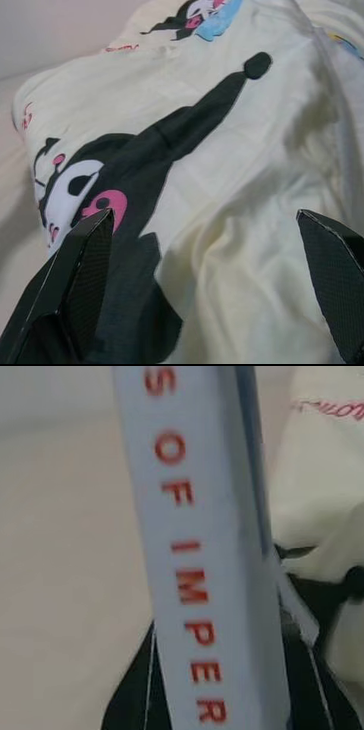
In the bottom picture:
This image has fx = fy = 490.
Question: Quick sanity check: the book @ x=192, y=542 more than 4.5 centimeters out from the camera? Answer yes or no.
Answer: Yes.

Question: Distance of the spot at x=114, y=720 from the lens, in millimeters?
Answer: 72 millimeters.

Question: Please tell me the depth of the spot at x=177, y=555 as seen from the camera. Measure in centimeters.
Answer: 6.0 centimeters.

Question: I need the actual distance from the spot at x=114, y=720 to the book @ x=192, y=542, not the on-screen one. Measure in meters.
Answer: 0.031 meters.

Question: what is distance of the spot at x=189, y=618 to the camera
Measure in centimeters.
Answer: 6.1 centimeters.

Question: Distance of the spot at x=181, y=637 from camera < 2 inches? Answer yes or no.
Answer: No.

